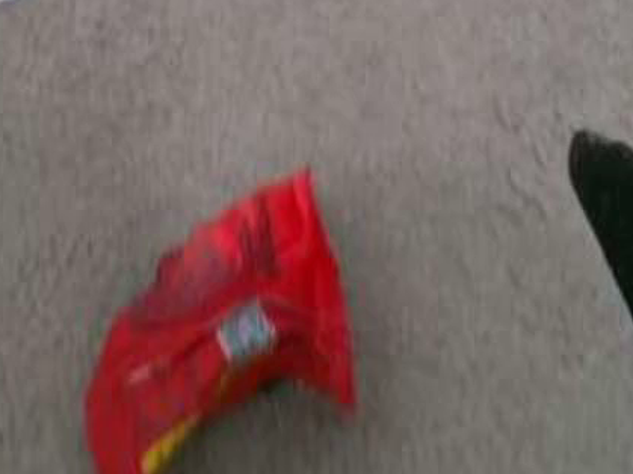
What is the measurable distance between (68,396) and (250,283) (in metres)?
0.052

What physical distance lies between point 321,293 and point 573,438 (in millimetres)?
69

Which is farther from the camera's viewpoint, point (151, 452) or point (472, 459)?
point (472, 459)

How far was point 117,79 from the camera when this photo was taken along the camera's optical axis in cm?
21.9

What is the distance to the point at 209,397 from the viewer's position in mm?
177

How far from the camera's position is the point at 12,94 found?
212mm

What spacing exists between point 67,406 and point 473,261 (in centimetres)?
11.4

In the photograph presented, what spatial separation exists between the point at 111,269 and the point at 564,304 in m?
0.124

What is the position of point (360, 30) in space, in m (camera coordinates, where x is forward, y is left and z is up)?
(0.236, -0.013, 0.049)

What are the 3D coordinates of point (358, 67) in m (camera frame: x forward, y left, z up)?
(0.232, -0.012, 0.040)

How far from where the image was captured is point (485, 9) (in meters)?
0.246

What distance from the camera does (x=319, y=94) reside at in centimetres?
22.7

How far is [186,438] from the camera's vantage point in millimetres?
191

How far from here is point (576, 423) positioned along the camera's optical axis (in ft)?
0.684

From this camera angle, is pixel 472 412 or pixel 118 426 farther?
pixel 472 412

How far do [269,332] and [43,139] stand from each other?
8.3cm

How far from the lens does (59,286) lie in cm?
19.7

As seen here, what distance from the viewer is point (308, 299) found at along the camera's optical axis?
193mm

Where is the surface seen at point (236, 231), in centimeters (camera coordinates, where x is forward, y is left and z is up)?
(19.9, 2.2, 0.1)

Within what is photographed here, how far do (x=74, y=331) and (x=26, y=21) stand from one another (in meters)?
0.079
